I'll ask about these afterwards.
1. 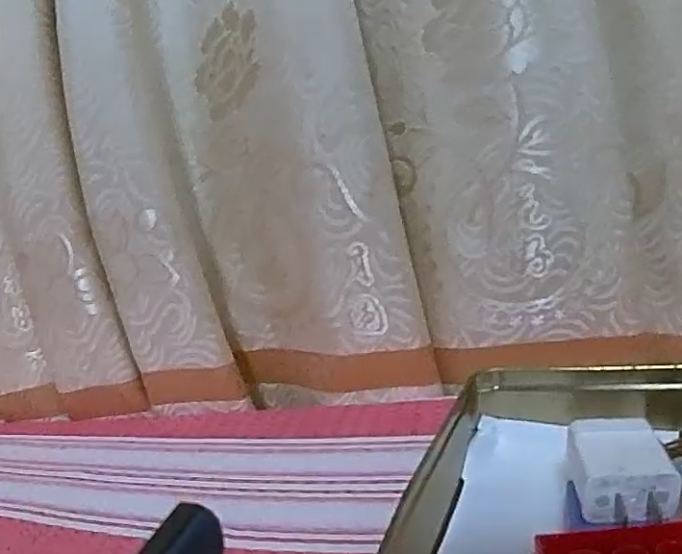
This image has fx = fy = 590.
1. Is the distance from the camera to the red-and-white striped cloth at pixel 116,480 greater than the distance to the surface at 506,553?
Yes
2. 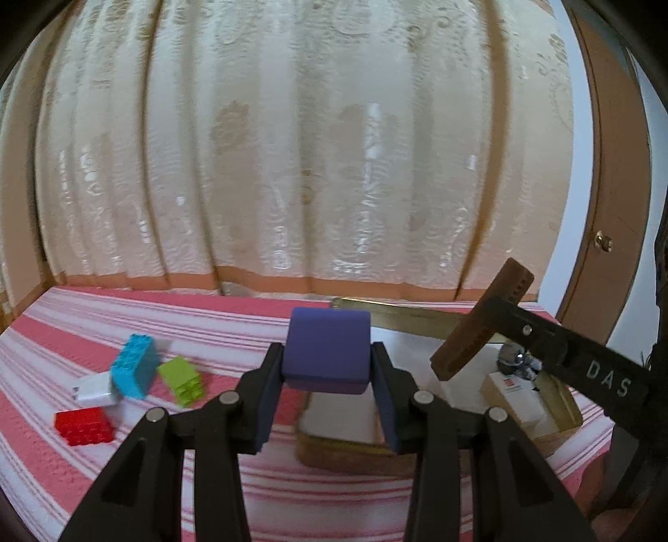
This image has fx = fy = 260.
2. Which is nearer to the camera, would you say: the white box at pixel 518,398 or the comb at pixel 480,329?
The comb
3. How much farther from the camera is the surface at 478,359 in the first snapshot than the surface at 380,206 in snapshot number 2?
7.8 centimeters
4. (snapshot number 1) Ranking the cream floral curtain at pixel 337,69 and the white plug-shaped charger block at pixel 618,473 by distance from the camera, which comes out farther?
The cream floral curtain
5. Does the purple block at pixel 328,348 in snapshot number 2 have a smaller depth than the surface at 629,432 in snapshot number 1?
Yes
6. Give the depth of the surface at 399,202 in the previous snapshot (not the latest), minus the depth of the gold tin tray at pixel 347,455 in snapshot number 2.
25.4 centimeters
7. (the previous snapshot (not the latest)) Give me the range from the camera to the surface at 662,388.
29.5 centimeters
